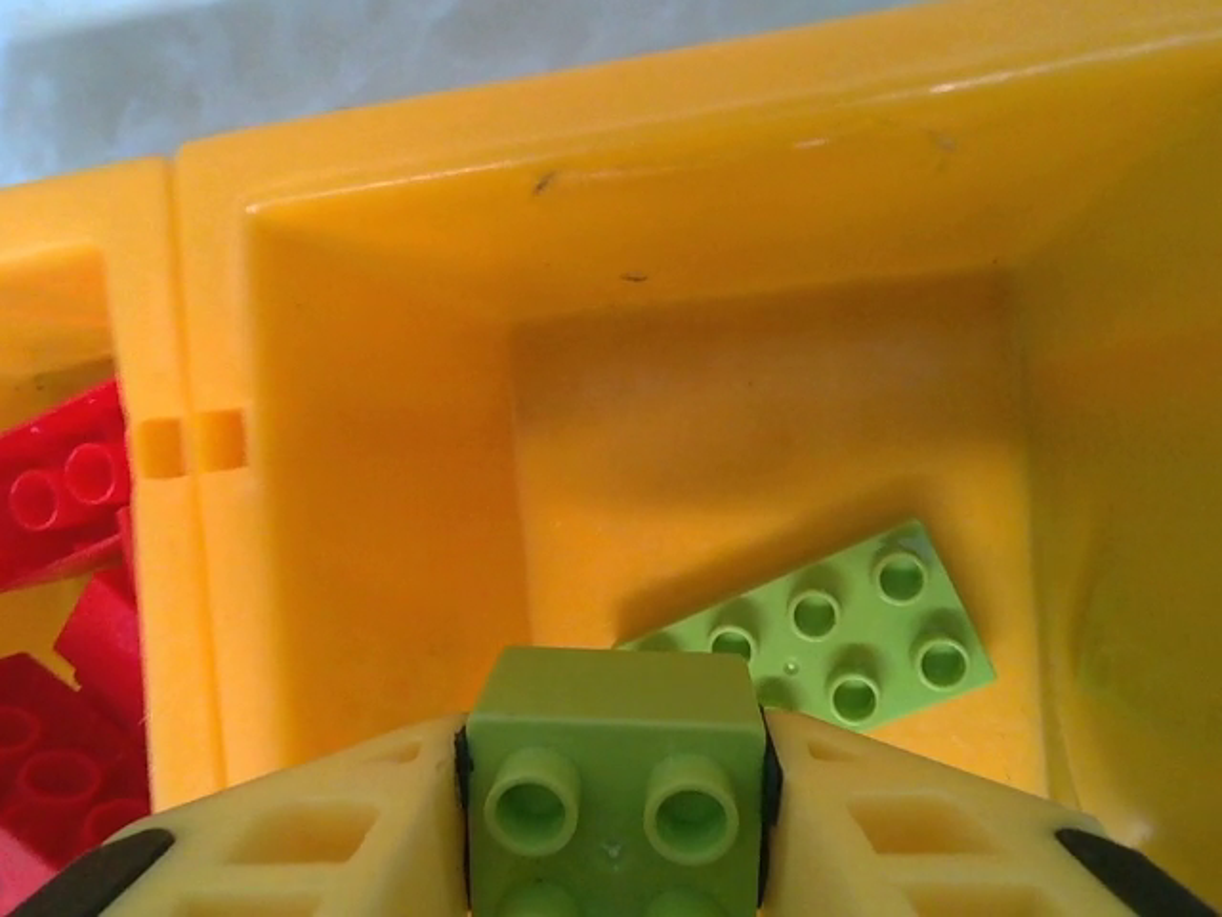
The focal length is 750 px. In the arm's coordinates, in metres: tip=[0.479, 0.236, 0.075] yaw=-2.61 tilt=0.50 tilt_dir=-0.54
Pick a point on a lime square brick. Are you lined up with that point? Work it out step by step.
Lime square brick: at (615, 763)
Going straight down, the gripper lands at: (616, 750)
Error right in the picture ≈ 0.004 m
Error up in the picture ≈ 0.005 m
Picture right, in the arm's axes = (cos(yaw), sin(yaw)) = (cos(-2.61), sin(-2.61)) = (-0.862, -0.507)
Picture up, in the arm's axes = (-sin(yaw), cos(yaw)) = (0.507, -0.862)
Move = error right × picture right + error up × picture up = 0.004 × (-0.862, -0.507) + 0.005 × (0.507, -0.862) = (-0.001, -0.006) m
New position = tip + move = (0.479, 0.236) + (-0.001, -0.006) = (0.478, 0.230) m
Length of the move = √((-0.001)² + (-0.006)²) = 0.006 m
Lined up (within 0.02 m)? 0.006 < 0.02, so yes
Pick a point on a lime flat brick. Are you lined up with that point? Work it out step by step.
Lime flat brick: at (821, 631)
Going straight down, the gripper lands at: (616, 750)
Error right in the picture ≈ 0.026 m
Error up in the picture ≈ 0.005 m
Picture right, in the arm's axes = (cos(yaw), sin(yaw)) = (cos(-2.61), sin(-2.61)) = (-0.862, -0.507)
Picture up, in the arm's axes = (-sin(yaw), cos(yaw)) = (0.507, -0.862)
Move = error right × picture right + error up × picture up = 0.026 × (-0.862, -0.507) + 0.005 × (0.507, -0.862) = (-0.020, -0.017) m
New position = tip + move = (0.479, 0.236) + (-0.020, -0.017) = (0.459, 0.219) m
Length of the move = √((-0.020)² + (-0.017)²) = 0.026 m
Lined up (within 0.02 m)? 0.026 ≥ 0.02, so no
